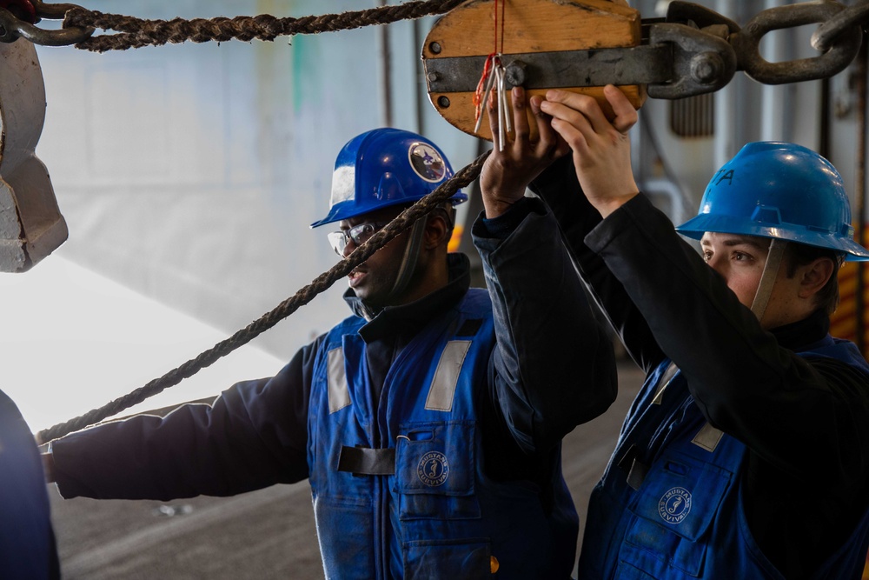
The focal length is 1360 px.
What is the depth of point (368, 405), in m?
2.478
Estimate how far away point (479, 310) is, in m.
2.535
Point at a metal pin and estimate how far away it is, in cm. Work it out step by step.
Pixel: (506, 100)
Edges: (501, 65), (509, 132)
Span in the image = sqrt((509 - 501)**2 + (132 - 65)**2) = 67 px
Actual span ~ 9.5 cm
Distance from the camera = focal length * actual span / span in the image = 1360 * 9.5 / 67 = 192.8 cm
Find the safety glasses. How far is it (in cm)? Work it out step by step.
Pixel: (354, 236)
Edges: (330, 244), (388, 222)
Span in the image = sqrt((388 - 330)**2 + (244 - 222)**2) = 62 px
Actual span ~ 12.5 cm
Distance from the camera = focal length * actual span / span in the image = 1360 * 12.5 / 62 = 274.2 cm
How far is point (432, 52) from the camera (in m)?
1.959
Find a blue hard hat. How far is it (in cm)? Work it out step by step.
Pixel: (386, 173)
Edges: (311, 225), (443, 156)
Span in the image = sqrt((443 - 311)**2 + (225 - 156)**2) = 149 px
Actual span ~ 30.3 cm
Distance from the camera = focal length * actual span / span in the image = 1360 * 30.3 / 149 = 276.6 cm
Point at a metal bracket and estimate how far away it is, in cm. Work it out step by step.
Pixel: (601, 67)
Edges: (427, 75), (734, 59)
Span in the image = sqrt((734 - 427)**2 + (75 - 59)**2) = 307 px
Actual span ~ 42.4 cm
Distance from the camera = focal length * actual span / span in the image = 1360 * 42.4 / 307 = 187.8 cm
